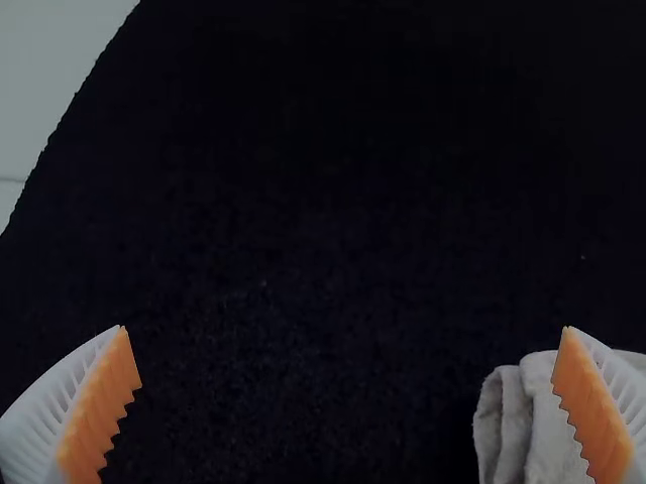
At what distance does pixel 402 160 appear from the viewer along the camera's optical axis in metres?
0.310

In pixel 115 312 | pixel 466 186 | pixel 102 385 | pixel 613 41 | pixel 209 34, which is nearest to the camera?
pixel 102 385

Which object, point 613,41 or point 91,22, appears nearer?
point 91,22

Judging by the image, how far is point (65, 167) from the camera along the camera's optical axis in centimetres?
28.0

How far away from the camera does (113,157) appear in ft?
0.941

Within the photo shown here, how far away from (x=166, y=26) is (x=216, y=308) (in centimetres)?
23.6

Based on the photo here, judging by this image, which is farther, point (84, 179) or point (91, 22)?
point (91, 22)

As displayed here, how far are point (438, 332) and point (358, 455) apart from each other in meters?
0.070

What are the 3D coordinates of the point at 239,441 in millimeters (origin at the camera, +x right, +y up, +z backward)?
(-47, -79, -215)

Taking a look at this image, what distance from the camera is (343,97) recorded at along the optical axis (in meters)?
0.333

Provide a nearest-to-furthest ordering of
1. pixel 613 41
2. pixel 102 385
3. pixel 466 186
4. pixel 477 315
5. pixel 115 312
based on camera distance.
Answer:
pixel 102 385, pixel 115 312, pixel 477 315, pixel 466 186, pixel 613 41

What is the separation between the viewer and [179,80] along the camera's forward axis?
12.88 inches

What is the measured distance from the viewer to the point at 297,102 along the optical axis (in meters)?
0.326

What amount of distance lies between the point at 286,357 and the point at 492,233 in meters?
0.128

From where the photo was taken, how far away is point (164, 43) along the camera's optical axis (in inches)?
13.70

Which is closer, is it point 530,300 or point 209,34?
point 530,300

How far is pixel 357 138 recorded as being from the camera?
314mm

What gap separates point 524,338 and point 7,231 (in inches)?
11.06

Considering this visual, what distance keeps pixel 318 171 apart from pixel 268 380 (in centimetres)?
11.9

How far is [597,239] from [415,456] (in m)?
0.169

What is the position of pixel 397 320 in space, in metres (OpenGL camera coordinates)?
(0.021, -0.031, -0.255)

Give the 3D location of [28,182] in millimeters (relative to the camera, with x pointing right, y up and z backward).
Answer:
(-190, 41, -271)

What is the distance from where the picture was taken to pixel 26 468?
0.069 m
